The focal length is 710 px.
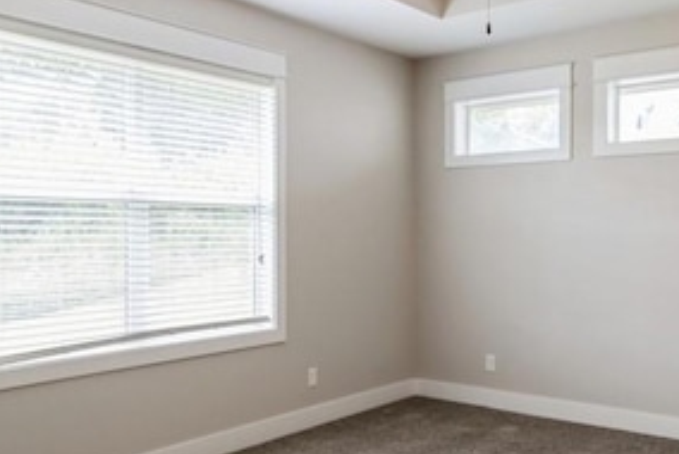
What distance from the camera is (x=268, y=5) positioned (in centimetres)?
445

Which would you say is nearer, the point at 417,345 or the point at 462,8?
the point at 462,8

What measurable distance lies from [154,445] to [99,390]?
47cm

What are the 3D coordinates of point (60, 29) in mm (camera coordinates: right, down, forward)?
(-1331, -951, 3603)

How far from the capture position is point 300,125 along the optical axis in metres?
4.79

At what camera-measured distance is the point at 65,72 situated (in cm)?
366

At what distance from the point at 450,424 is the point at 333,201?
5.71 feet

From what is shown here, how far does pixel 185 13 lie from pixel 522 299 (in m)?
2.95

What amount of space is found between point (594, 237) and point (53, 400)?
3.41 metres

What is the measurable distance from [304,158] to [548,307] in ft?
6.57

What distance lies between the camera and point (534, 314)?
16.4 ft

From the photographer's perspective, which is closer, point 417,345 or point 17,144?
point 17,144

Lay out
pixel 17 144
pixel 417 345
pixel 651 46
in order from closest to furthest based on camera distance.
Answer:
pixel 17 144, pixel 651 46, pixel 417 345

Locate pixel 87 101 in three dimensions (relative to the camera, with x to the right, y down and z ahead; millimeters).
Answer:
(-1259, -630, 3740)

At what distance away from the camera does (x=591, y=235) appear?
471 centimetres

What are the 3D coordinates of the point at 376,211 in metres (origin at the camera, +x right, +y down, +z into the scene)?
(0.30, -0.11, 5.35)

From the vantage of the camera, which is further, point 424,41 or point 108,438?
point 424,41

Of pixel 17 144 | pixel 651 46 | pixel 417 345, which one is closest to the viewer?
pixel 17 144

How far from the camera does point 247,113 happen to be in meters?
4.52

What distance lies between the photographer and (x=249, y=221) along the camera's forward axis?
4538 mm

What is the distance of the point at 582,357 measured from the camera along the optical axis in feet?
15.5

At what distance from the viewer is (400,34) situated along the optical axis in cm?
497

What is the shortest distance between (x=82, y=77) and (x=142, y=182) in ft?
2.00
